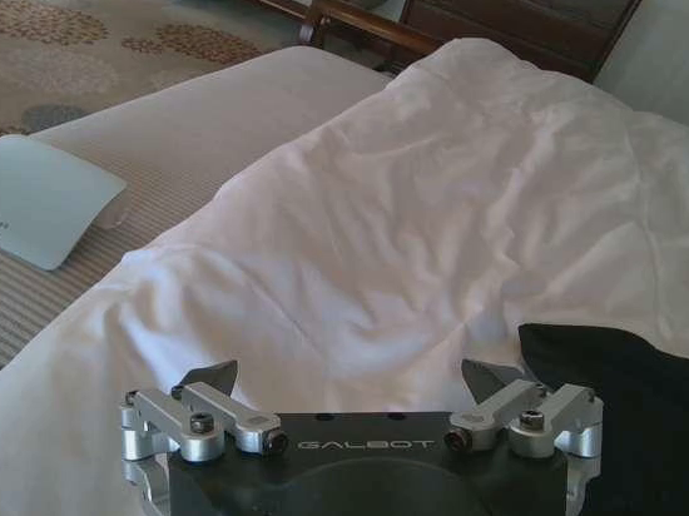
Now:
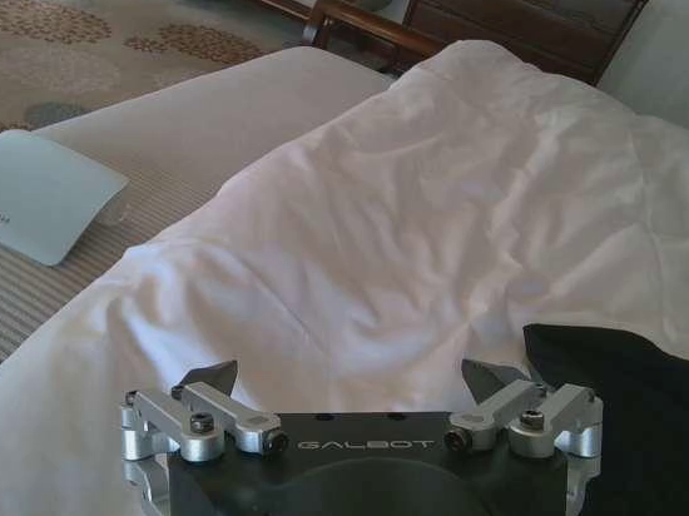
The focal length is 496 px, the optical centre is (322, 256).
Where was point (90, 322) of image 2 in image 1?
[89, 328]
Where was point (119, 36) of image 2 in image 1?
[116, 37]
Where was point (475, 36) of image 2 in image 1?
[472, 34]
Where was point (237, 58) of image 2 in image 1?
[234, 57]
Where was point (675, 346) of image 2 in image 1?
[671, 344]
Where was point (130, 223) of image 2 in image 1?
[129, 226]
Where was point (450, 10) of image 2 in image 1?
[447, 7]
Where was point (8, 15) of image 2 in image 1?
[4, 17]
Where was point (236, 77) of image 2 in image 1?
[233, 77]
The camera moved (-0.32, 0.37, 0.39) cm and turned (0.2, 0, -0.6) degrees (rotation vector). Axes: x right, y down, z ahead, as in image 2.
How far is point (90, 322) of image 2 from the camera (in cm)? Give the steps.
Same point in image 1: (89, 328)
Lens distortion: small
With the camera's turn undone = (89, 328) rotated by (-0.2, 0, 0.6) degrees = (88, 327)
Disparity in y = 327 − 322 = 5 px, too small to triangulate
Estimated depth ≈ 29.5 cm
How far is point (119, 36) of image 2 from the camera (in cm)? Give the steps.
Same point in image 1: (116, 37)
Lens distortion: small
With the camera's turn undone = (116, 37) rotated by (-0.2, 0, 0.6) degrees = (119, 37)
Disparity in y = 37 − 36 = 1 px, too small to triangulate
Estimated depth ≈ 230.1 cm
